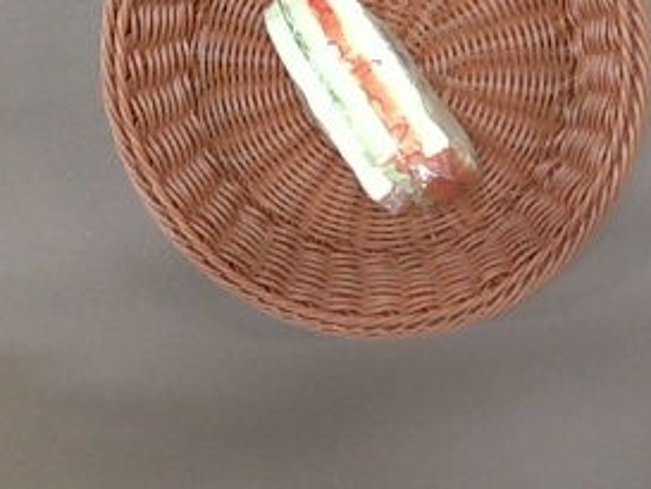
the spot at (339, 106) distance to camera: 46.0 centimeters
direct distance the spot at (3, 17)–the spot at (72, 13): 4.1 centimeters
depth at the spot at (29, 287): 61.4 centimeters
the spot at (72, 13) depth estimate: 56.6 centimeters
